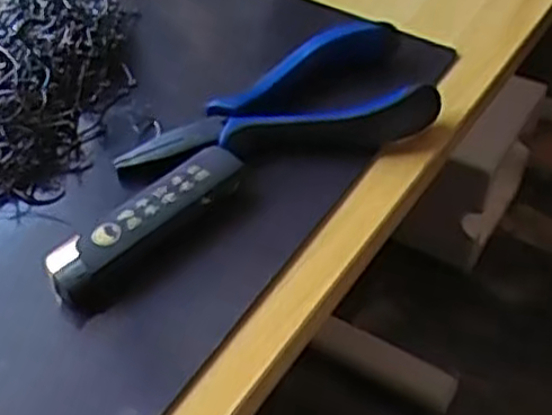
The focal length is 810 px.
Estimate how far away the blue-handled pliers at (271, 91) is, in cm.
31.3
